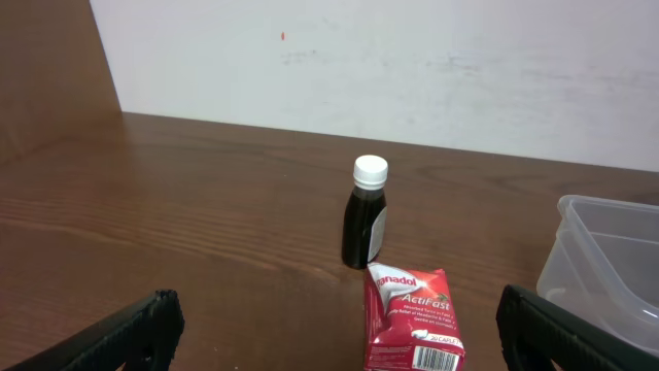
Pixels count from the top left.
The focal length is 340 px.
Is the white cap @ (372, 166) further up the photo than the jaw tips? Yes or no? yes
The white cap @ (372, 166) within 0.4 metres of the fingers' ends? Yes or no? yes
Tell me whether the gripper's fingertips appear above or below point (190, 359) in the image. above
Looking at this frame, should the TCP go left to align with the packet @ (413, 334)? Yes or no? no
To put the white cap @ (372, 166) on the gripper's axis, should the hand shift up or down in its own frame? down
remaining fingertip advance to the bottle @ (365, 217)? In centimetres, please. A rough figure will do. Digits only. 20
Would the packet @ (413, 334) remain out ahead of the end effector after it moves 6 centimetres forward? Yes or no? yes
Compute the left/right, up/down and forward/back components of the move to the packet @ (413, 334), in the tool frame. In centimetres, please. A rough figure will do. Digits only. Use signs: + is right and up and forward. [+6, -13, +10]
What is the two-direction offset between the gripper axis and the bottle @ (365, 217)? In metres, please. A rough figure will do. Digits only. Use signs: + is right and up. [+0.03, -0.09]
